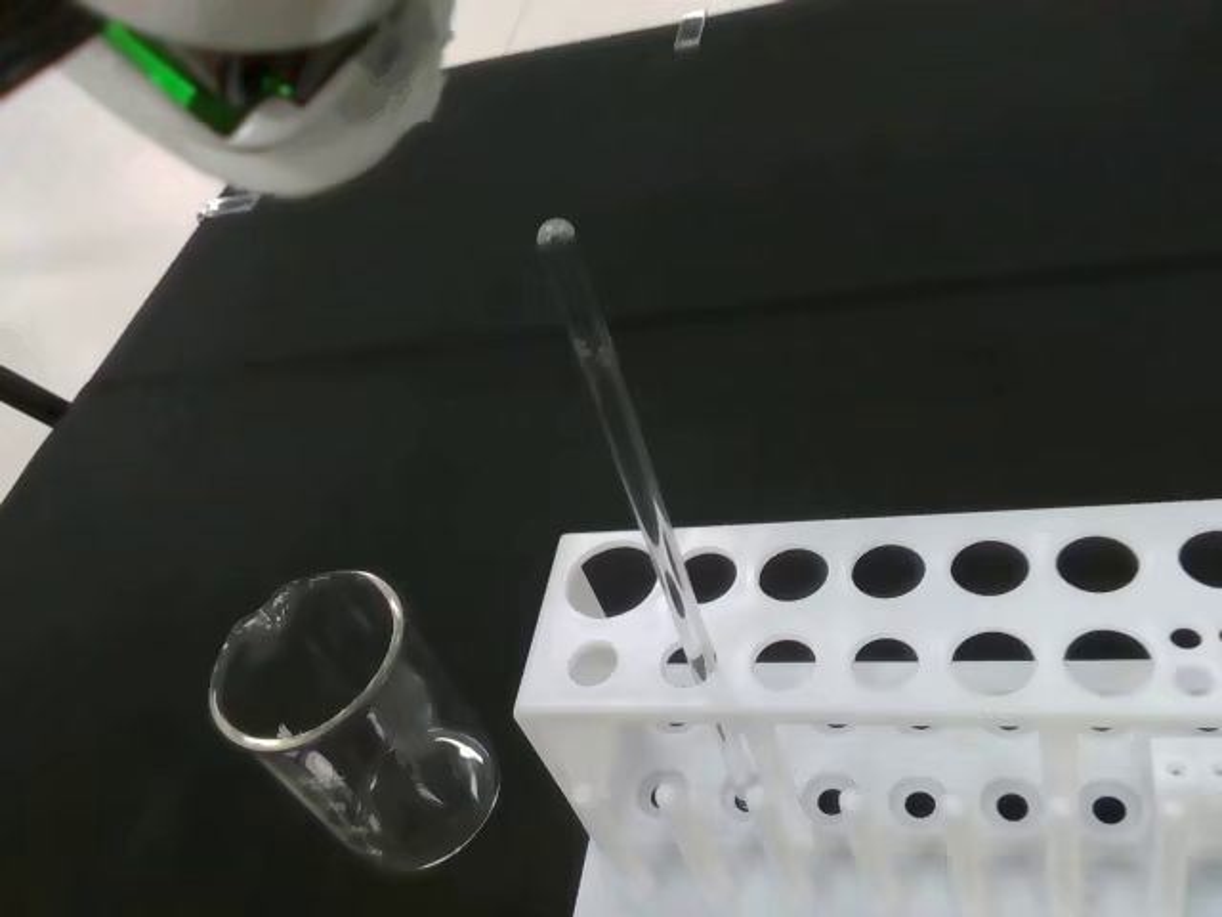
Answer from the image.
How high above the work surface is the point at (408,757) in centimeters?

5.3cm

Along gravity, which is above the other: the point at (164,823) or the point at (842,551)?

The point at (842,551)

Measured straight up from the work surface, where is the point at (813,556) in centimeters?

8.4cm

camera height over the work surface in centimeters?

36.7cm

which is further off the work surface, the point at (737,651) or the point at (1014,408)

The point at (737,651)

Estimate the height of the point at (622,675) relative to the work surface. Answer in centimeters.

8.8cm

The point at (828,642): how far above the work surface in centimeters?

8.8cm

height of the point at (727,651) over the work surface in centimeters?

8.8cm

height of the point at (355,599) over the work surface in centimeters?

8.9cm

